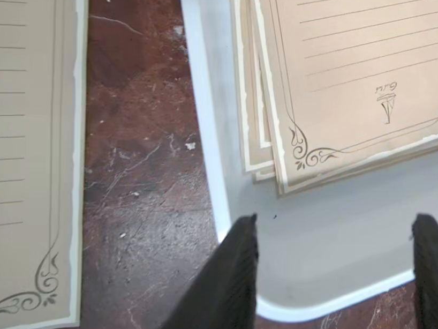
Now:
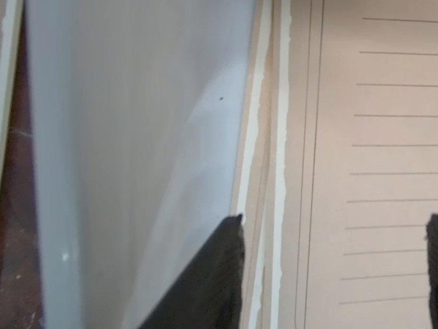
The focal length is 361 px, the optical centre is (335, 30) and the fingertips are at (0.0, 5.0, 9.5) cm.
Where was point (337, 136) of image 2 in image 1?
out of view
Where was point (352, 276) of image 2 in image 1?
[312, 72]
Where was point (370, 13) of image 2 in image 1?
out of view
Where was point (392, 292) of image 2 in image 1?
[338, 79]
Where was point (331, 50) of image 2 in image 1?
out of view
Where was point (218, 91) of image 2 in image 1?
out of view
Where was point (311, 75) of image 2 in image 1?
out of view
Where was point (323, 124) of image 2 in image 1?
out of view
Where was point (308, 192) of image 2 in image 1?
[276, 20]
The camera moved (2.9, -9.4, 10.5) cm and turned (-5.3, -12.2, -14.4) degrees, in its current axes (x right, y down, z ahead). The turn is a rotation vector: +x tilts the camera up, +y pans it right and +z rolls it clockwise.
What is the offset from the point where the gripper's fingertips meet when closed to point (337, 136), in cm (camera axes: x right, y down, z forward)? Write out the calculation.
Same point in image 1: out of view, so can't triangulate
Depth by eye ~ 14.2 cm
Right of the camera ~ 0.1 cm
Down from the camera ~ 3.9 cm
Offset = (right, down, depth) - fingertips = (0.1, 3.9, 14.2) - (0.0, 5.0, 9.5) = (0.1, -1.1, 4.7) cm
Between the fingers? no
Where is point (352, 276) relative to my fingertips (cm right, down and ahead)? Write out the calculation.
Same point in image 1: (312, 72)
Lens distortion: small
Corrected for the turn = (312, 72) rotated by (5.3, 12.2, 14.4) degrees = (383, 41)
Disparity in y = 41 - 276 = -235 px
Pixels from centre = 41 - 30 = 11 px
Depth = (focal length * move down - pixels from centre * move ahead) / disparity = (361 * (-9.4) - 11 * 10.5) / (-235) = (-3393.4 - 115.5) / (-235) = -3508.9 / (-235) = 14.9 cm
Right of the camera ~ 0.7 cm
Down from the camera ~ 9.5 cm
Offset = (right, down, depth) - fingertips = (0.7, 9.5, 14.9) - (0.0, 5.0, 9.5) = (0.7, 4.5, 5.4) cm
Between the fingers? no
